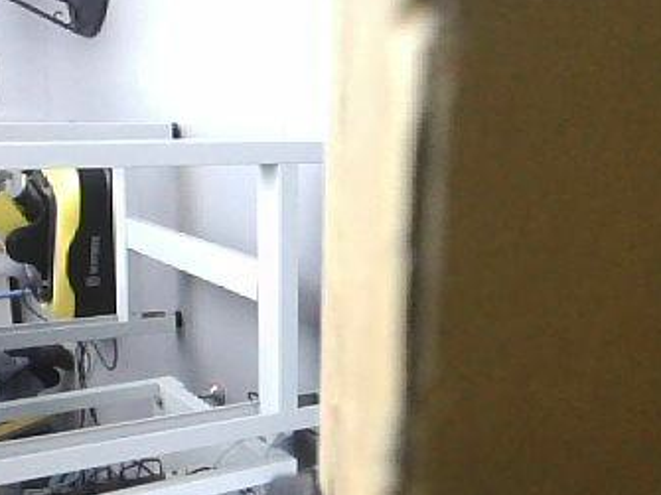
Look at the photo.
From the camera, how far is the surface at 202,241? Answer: 2627 mm
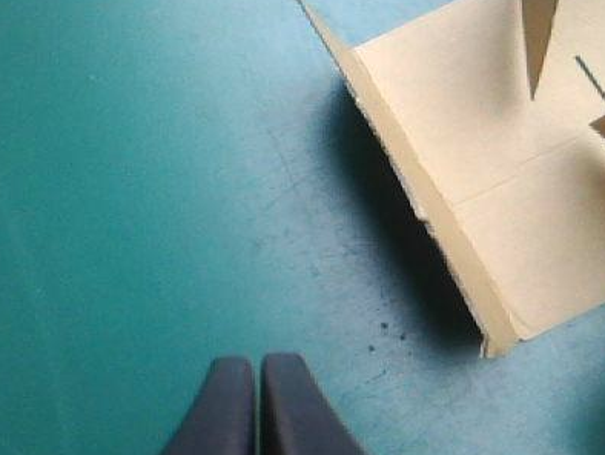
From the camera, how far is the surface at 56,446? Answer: 391 mm
